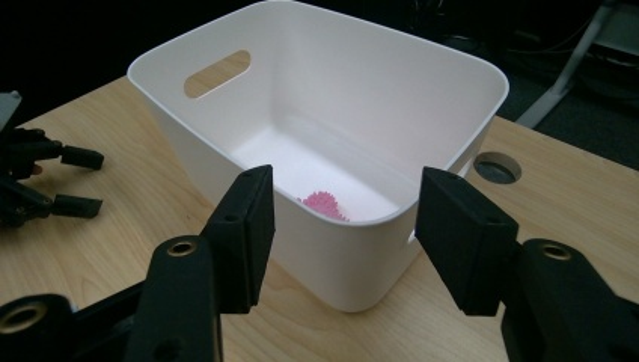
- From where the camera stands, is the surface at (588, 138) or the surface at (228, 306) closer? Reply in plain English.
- Of the surface at (588, 138) and the surface at (228, 306), the shallower in depth is the surface at (228, 306).
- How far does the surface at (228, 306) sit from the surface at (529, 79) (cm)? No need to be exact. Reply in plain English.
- Going straight from the surface at (529, 79) to the surface at (228, 306) covers 171 cm.
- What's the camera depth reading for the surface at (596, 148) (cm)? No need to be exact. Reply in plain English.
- The distance between the lens and the surface at (596, 148) is 117 cm.
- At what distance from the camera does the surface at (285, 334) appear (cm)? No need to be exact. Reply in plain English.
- The surface at (285, 334) sits 26 cm from the camera.
